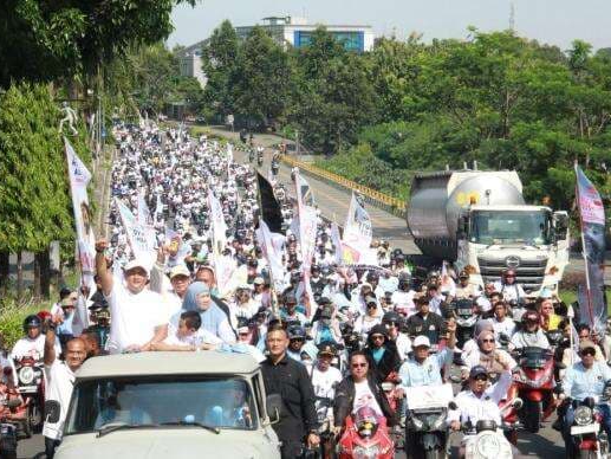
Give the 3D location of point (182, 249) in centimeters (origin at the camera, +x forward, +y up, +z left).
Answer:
(3497, -45, 281)

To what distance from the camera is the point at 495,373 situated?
53.4 feet

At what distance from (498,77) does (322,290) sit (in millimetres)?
50901

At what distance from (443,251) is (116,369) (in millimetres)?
36954

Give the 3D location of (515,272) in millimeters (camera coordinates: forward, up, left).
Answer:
(37127, -1047, -5108)

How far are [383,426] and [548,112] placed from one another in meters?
60.0

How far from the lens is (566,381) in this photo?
16.2 meters

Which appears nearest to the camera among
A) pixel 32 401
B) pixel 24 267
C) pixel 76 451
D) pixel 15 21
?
pixel 76 451

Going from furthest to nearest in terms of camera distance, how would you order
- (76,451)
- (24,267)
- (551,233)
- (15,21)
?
(24,267) → (551,233) → (15,21) → (76,451)

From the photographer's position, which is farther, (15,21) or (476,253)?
(476,253)

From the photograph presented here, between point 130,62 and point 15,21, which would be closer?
point 15,21

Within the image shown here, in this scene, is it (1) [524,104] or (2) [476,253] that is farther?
(1) [524,104]

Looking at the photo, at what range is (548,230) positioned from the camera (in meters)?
37.7

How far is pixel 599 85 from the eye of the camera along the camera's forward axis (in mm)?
71005

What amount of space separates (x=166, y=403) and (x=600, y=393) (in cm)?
733

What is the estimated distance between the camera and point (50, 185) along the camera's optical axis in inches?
1557

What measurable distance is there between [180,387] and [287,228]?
53229 millimetres

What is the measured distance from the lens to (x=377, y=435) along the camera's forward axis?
1293cm

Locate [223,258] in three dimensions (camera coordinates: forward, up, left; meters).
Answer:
(26.28, -0.50, 1.40)

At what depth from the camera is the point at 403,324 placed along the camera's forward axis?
20.3m

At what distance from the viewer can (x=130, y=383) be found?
992 centimetres

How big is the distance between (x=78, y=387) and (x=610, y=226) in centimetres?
6058

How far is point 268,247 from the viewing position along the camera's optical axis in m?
23.9
